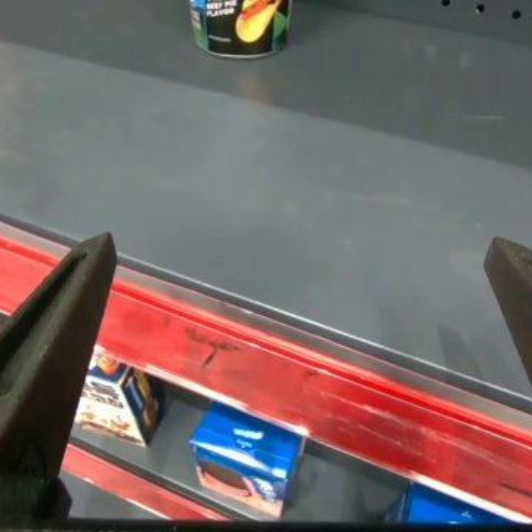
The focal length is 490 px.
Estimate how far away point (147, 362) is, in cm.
20.9
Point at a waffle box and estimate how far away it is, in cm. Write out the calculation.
Position in the image: (247, 451)
Edge pixels: (192, 437), (290, 477)
Size in pixels = √((290 − 192)² + (477 − 437)²) = 106 px
Actual size ≈ 9.3 cm
Depth = focal length × actual size / size in pixels = 490 × 9.3 / 106 = 43.0 cm
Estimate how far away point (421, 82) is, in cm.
29.7
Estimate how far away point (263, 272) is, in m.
0.198
